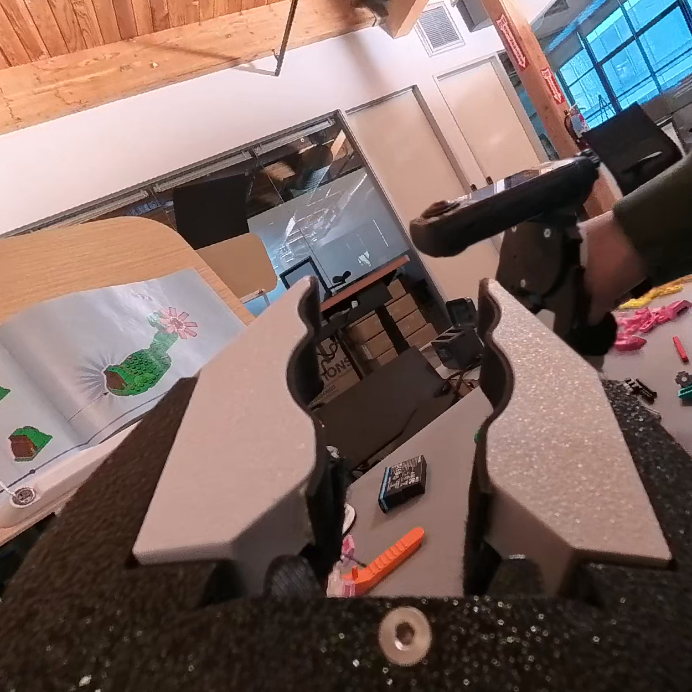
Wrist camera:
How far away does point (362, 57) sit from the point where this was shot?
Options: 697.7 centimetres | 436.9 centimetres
436.9 centimetres
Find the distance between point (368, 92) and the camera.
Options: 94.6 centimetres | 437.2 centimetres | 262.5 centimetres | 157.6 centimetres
437.2 centimetres
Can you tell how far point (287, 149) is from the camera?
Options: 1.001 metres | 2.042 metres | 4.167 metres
4.167 metres
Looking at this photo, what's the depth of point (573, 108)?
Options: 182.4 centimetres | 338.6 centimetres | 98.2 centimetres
338.6 centimetres
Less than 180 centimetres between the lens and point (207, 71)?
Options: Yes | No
No
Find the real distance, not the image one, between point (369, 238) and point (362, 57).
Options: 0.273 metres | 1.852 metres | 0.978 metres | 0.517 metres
1.852 metres
